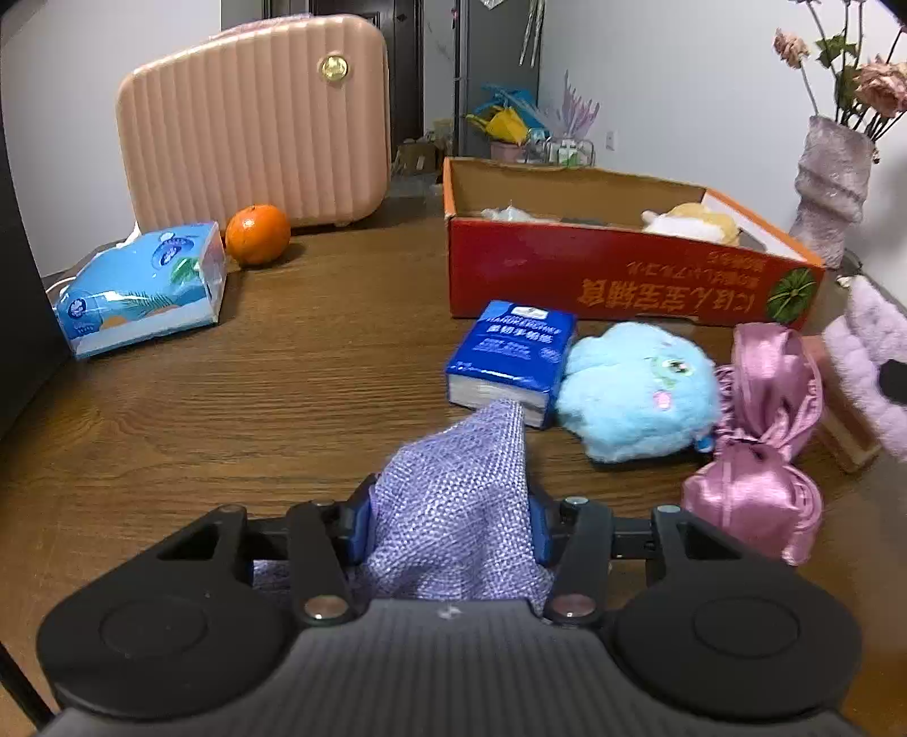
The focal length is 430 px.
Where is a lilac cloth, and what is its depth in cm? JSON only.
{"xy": [452, 497], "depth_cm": 11.9}
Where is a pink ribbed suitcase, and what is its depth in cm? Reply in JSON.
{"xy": [275, 113], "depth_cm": 32.7}
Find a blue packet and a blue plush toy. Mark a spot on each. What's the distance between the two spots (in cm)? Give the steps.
Blue packet: pixel (511, 354), depth ≈ 20.8 cm
Blue plush toy: pixel (638, 390), depth ≈ 17.5 cm
Offset in the image plane ≈ 5.5 cm
Depth offset = 20.8 - 17.5 = 3.3 cm
Total distance = √(offset in the image plane² + depth offset²) = √(5.5² + 3.3²) = 6.4 cm
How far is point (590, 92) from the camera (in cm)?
165.8
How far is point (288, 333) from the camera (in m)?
0.272
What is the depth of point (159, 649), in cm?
4.0
